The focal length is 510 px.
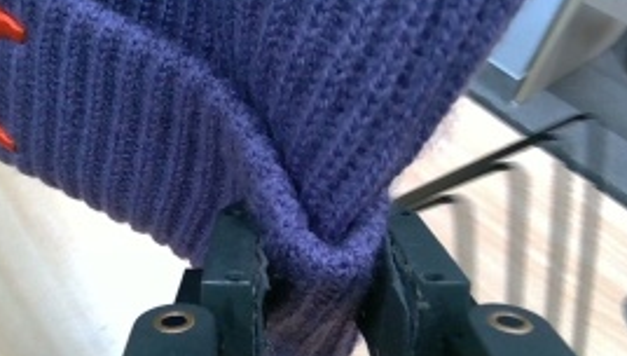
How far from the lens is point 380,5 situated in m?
0.074

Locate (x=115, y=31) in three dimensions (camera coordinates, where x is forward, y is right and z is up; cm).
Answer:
(10.0, -3.9, 2.9)

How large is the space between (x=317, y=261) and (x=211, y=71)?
1.70 inches

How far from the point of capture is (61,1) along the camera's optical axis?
0.100m

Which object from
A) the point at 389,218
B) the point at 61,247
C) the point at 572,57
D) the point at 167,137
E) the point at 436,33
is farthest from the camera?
the point at 572,57

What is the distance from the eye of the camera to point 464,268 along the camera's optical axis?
15.15 inches

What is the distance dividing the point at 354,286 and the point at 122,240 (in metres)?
0.305

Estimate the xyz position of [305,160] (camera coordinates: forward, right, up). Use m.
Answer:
(0.089, -0.002, 0.003)

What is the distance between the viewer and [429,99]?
0.078m

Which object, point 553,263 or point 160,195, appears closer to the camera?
point 160,195

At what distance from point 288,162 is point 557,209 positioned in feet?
1.330

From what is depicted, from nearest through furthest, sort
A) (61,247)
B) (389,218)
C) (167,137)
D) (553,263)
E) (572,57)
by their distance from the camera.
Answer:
(389,218) < (167,137) < (61,247) < (553,263) < (572,57)

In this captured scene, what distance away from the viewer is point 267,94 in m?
0.090

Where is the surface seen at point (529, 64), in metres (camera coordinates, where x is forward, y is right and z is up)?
(1.455, 0.585, 0.307)

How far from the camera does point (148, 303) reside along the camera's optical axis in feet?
1.075

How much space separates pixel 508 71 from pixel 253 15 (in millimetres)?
1546

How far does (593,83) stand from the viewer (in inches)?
64.81

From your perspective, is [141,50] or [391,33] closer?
[391,33]

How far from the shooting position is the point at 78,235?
35.5 centimetres

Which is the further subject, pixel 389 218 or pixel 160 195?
pixel 160 195

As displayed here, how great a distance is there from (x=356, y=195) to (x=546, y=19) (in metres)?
1.468

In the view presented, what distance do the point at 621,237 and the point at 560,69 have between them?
1285 mm

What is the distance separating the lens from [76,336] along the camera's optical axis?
11.99 inches
